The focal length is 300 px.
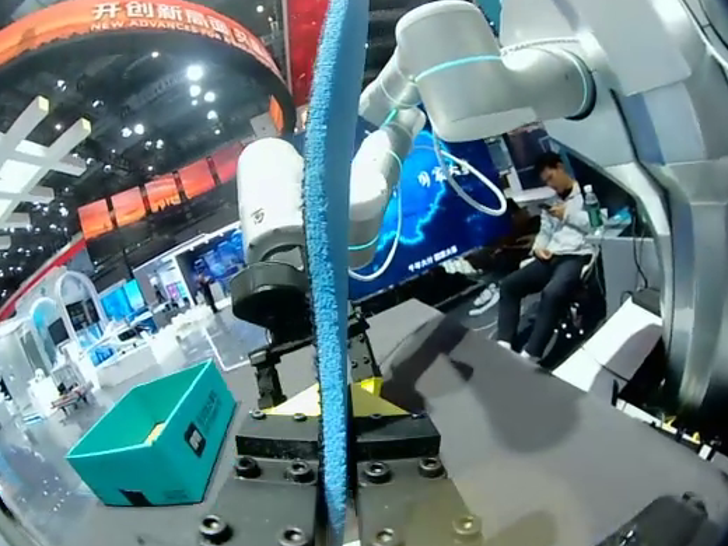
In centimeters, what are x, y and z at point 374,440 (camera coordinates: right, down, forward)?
(0.3, 4.5, 7.1)

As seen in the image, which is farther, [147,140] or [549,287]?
[147,140]

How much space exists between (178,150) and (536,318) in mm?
7351

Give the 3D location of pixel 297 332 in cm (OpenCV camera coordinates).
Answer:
(-6.7, 6.0, 29.0)

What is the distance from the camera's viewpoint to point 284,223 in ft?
1.00

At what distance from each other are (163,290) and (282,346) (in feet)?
21.06

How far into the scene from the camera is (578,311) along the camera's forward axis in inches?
62.71

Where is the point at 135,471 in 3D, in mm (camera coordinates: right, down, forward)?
(-377, 330, 295)

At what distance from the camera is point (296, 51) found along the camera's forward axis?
13.020ft

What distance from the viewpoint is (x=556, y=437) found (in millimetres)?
272

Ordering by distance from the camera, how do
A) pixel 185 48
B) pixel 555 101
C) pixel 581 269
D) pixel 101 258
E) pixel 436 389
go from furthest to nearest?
pixel 101 258 → pixel 185 48 → pixel 581 269 → pixel 436 389 → pixel 555 101

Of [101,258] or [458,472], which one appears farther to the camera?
[101,258]

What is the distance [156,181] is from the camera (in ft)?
17.81

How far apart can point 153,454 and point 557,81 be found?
31.82 inches

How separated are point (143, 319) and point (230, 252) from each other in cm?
234.8

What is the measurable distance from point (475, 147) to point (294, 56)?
384.5cm

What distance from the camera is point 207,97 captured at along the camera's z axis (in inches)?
176.00

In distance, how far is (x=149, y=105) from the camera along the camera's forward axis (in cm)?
372.2

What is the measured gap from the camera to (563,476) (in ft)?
0.70

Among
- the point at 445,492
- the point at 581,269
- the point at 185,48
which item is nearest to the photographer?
the point at 445,492

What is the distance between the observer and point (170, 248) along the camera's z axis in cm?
560.3

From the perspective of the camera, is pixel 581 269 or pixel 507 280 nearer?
pixel 581 269

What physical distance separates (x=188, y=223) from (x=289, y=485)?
710.0 cm
